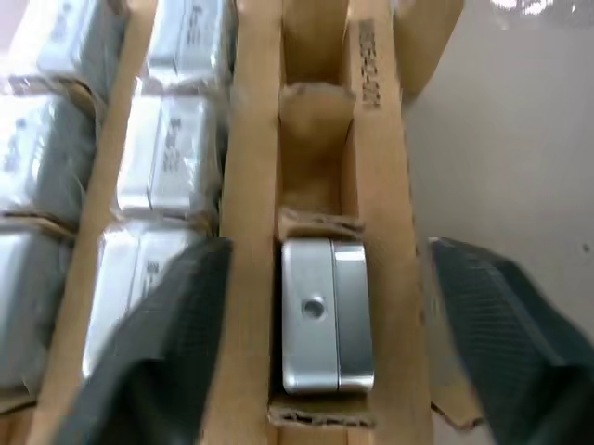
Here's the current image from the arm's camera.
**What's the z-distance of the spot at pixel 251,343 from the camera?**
Looking through the camera, the spot at pixel 251,343 is about 9.8 cm away.

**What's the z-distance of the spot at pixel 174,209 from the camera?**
Looking through the camera, the spot at pixel 174,209 is about 10.1 cm away.

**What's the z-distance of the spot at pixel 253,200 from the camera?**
Looking through the camera, the spot at pixel 253,200 is about 11.5 cm away.

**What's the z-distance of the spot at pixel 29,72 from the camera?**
Looking through the camera, the spot at pixel 29,72 is about 11.5 cm away.

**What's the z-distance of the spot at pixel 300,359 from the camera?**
Looking through the camera, the spot at pixel 300,359 is about 8.8 cm away.

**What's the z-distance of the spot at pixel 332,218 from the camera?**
Looking through the camera, the spot at pixel 332,218 is about 10.6 cm away.

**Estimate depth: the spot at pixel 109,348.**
From the viewpoint of this photo, the spot at pixel 109,348 is 6.1 cm away.

